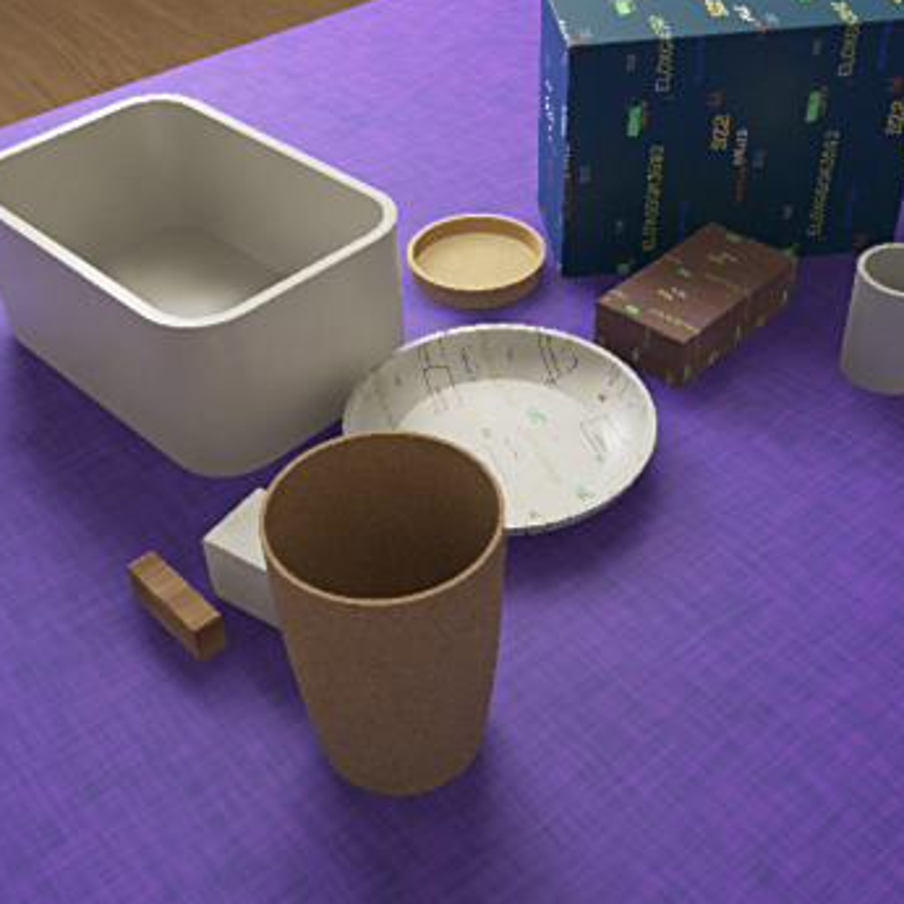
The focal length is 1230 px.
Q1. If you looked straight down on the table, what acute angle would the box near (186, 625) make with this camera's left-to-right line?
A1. roughly 47°

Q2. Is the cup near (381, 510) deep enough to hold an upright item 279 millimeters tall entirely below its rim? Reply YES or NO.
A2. NO

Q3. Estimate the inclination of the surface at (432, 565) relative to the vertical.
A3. roughly 4°

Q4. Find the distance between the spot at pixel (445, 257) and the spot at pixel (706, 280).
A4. roughly 190 millimeters

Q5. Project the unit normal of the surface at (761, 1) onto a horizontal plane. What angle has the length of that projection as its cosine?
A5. roughly 90°

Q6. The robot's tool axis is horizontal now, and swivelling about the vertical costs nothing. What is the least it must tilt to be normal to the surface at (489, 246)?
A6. roughly 89°

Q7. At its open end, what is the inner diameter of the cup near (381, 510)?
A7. roughly 93 millimeters

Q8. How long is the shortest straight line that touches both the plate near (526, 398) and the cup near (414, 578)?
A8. roughly 67 millimeters

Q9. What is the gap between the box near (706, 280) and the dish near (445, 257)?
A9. roughly 68 millimeters

